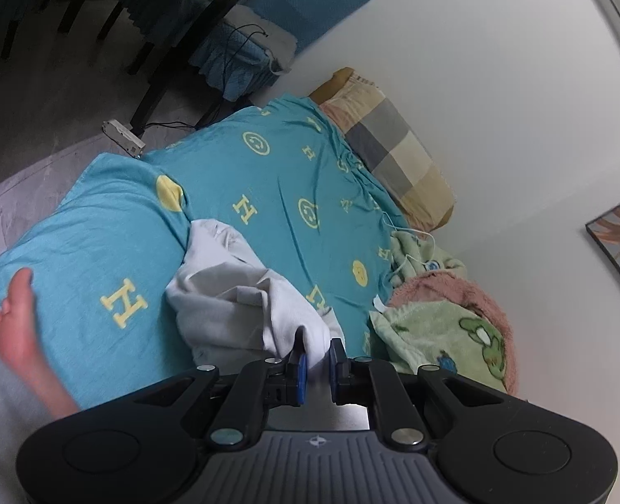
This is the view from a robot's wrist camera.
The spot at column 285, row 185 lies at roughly 67.4 centimeters from the camera.
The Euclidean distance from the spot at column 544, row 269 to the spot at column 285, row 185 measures 114.5 centimeters.
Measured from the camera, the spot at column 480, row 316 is 72.9 centimeters away.
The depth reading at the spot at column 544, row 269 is 104.8 centimeters.
